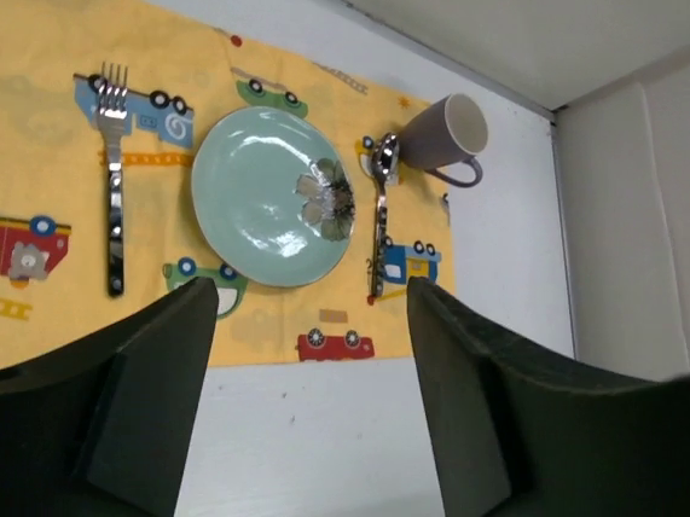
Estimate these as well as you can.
1. find the forward offset of the fork at pixel x=112, y=91 from the fingertips along the gripper's axis
(Unit: centimetres) Format: JSON
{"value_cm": 30.1}
2. How much reach is still needed along the approach axis to get level with the cloth at pixel x=27, y=272? (Unit: centimetres) Format: JSON
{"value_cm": 13.2}
3. The plate at pixel x=271, y=185, left or right of the fingertips, and how much? (Unit: centimetres) Format: JSON Count right as positive.
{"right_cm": -5.4}
4. Align with the fork at pixel x=112, y=91: left or right? Format: JSON
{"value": "left"}
5. How far does the plate at pixel x=271, y=185 lie from the point of view of this shot? (Unit: centimetres) Format: JSON
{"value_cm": 51.6}
6. Is the cloth at pixel x=27, y=272 sitting left or right of the fingertips? Format: JSON
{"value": "left"}
